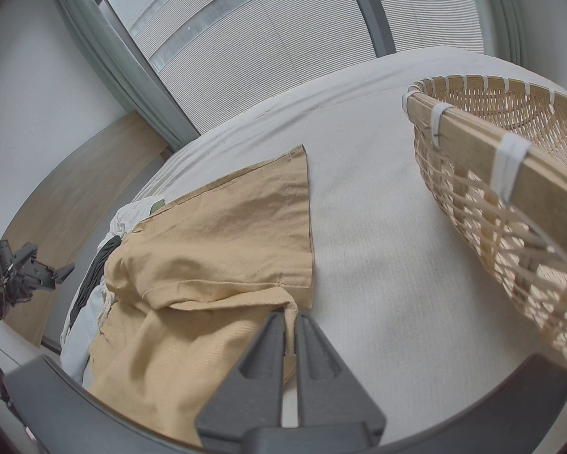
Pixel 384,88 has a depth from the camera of 29.7 centimetres.
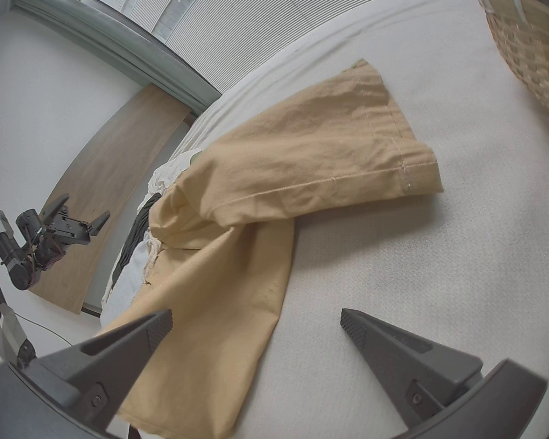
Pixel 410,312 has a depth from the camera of 7.1 centimetres.
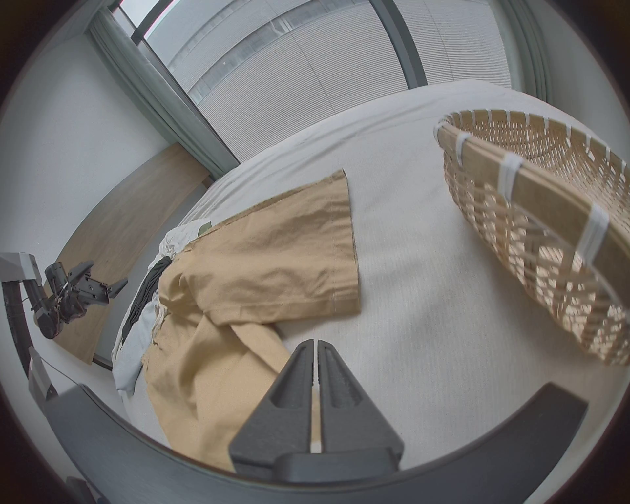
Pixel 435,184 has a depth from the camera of 16.4 centimetres.
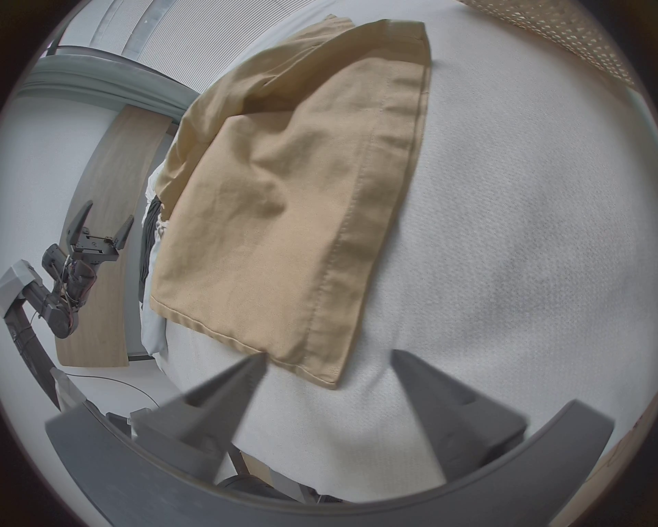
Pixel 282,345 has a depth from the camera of 8.1 centimetres.
